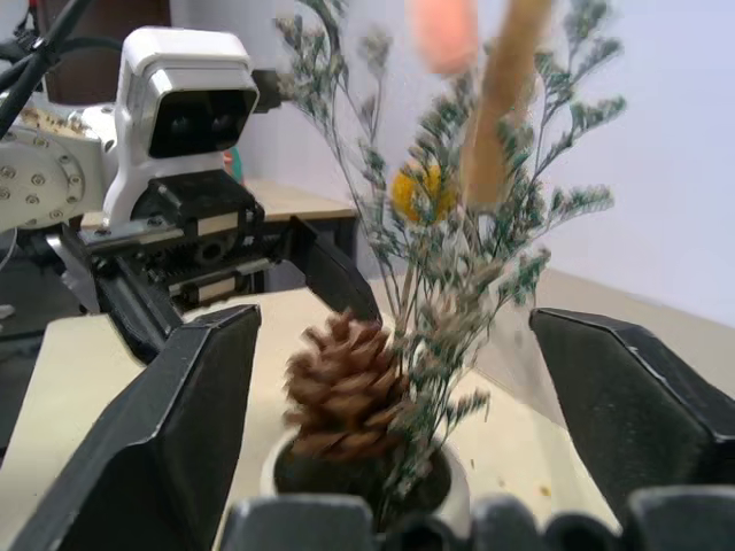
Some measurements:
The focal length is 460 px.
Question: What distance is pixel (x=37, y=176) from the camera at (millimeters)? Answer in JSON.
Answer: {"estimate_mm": 215}

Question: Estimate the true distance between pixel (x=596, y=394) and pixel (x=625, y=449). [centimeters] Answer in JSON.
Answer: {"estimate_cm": 1.0}

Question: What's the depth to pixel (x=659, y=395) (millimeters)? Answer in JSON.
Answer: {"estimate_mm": 65}

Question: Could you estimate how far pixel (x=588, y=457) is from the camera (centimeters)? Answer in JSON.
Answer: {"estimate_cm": 8.3}

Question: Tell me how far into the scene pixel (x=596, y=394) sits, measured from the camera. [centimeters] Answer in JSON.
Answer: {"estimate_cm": 7.9}

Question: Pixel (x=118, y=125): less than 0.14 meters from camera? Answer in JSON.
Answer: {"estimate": false}

